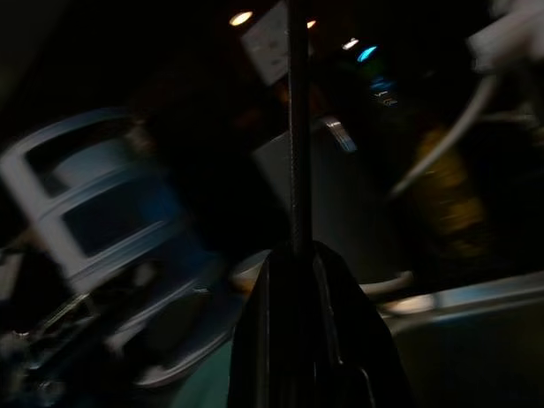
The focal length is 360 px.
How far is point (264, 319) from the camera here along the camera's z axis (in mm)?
73

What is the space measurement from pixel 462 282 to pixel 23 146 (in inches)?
24.06

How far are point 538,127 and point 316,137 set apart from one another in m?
0.220

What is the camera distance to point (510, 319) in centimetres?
37.1

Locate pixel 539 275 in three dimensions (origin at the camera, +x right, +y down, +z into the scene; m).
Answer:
(0.274, 0.073, 0.366)

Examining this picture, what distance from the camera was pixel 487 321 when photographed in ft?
1.254

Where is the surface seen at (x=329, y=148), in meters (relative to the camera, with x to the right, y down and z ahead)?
(0.067, -0.065, 0.416)

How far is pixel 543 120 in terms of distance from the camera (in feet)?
1.143

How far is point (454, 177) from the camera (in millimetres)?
417

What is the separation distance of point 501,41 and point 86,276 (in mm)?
548

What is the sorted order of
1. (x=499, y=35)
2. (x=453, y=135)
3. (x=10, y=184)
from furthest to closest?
(x=10, y=184)
(x=453, y=135)
(x=499, y=35)

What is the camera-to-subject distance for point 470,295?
40.1 centimetres

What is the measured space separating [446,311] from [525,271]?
9.1 centimetres

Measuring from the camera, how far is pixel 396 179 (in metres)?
0.454

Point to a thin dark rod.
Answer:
(297, 127)

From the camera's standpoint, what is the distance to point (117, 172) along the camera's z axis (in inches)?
21.65

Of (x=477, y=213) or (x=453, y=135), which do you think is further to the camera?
(x=477, y=213)

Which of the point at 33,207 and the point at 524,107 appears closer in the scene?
the point at 524,107
